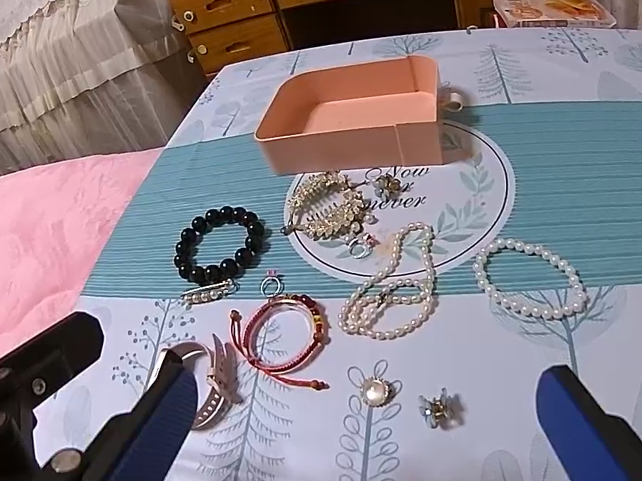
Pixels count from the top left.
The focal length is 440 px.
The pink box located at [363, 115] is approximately 186mm in width.
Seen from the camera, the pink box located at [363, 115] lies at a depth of 464mm.
